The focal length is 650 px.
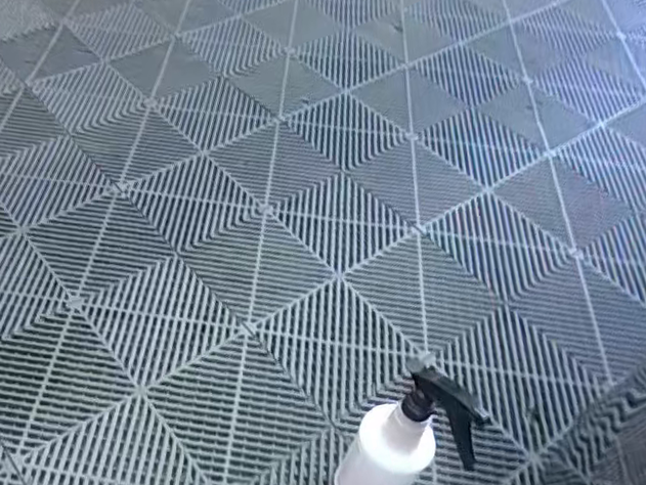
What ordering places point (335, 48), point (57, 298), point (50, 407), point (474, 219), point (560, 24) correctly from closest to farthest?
1. point (50, 407)
2. point (57, 298)
3. point (474, 219)
4. point (335, 48)
5. point (560, 24)

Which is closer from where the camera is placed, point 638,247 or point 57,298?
point 57,298

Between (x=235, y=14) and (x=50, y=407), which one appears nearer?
(x=50, y=407)

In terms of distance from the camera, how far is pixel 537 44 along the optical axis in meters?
1.751

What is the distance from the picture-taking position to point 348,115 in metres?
1.430

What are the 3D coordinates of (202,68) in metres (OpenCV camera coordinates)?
(-0.271, -0.384, 1.428)

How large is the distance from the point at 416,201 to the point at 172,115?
1.732 feet

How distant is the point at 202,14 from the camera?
4.991ft

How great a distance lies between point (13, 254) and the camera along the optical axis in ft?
3.347

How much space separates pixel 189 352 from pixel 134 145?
0.519m

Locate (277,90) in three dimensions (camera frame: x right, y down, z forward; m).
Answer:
(-0.105, -0.329, 1.439)

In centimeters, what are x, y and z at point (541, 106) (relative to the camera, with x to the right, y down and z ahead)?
(45.3, -28.7, 152.9)

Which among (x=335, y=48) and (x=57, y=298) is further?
(x=335, y=48)

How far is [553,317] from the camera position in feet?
3.771

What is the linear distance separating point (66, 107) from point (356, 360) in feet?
2.595

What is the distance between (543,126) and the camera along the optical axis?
1.490 meters

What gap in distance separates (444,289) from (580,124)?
578mm

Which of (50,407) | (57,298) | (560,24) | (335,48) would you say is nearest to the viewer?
(50,407)

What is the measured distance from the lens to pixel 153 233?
110.3 cm

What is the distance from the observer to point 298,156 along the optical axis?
1.304m

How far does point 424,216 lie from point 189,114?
1.715ft

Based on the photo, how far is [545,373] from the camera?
3.472 feet

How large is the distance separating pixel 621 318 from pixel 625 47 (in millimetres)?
896
